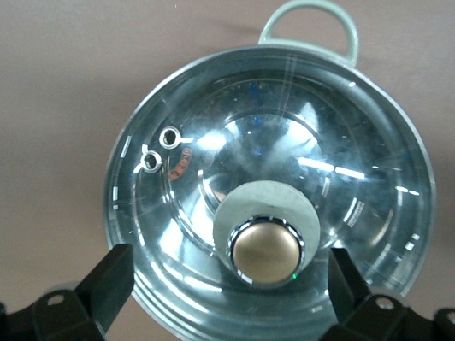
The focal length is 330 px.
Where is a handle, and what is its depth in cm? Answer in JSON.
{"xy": [319, 3], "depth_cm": 33.9}
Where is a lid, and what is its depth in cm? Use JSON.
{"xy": [288, 131], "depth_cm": 29.9}
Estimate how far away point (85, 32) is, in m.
0.348
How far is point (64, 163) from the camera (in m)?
0.376
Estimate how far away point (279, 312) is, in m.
0.282
